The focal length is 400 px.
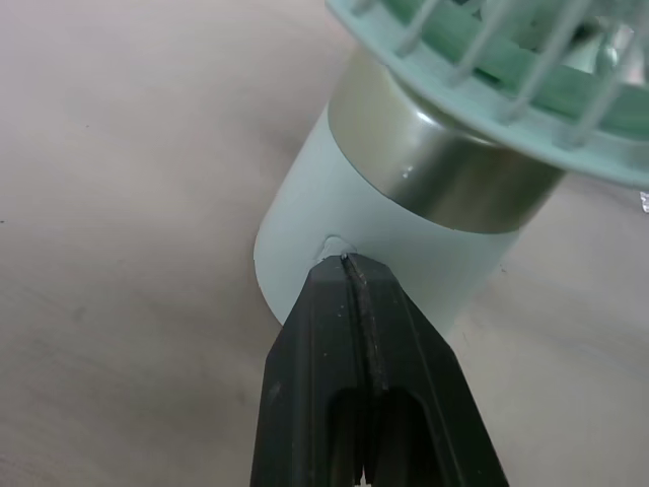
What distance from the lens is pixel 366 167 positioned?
99 millimetres

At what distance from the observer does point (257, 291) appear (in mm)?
140

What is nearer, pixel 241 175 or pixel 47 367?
pixel 47 367

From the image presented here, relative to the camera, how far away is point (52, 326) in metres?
0.114

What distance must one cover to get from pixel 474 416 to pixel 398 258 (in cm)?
5.1

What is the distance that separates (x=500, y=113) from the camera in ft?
0.207

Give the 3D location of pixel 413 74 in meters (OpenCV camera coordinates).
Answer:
(0.014, -0.027, 0.063)

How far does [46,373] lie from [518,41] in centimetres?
13.5

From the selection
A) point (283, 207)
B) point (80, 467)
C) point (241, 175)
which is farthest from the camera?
point (241, 175)

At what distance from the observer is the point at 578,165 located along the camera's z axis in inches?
2.47

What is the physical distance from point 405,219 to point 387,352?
0.044 m

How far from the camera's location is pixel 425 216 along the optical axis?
97 millimetres

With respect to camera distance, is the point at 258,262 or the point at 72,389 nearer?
the point at 72,389

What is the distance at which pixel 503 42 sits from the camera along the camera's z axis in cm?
6.6

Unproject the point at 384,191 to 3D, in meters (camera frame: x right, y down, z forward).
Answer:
(0.015, -0.013, 0.097)

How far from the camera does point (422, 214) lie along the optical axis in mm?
96

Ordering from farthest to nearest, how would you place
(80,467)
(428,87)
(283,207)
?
(283,207), (80,467), (428,87)

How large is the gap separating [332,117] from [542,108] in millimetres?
57

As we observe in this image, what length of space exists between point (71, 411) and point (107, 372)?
0.040 ft

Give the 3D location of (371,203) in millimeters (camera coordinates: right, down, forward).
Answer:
(12, -10, 100)

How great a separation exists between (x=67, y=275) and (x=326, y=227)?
0.271 ft

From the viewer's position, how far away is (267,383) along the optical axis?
2.49 inches

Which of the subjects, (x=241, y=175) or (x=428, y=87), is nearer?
(x=428, y=87)
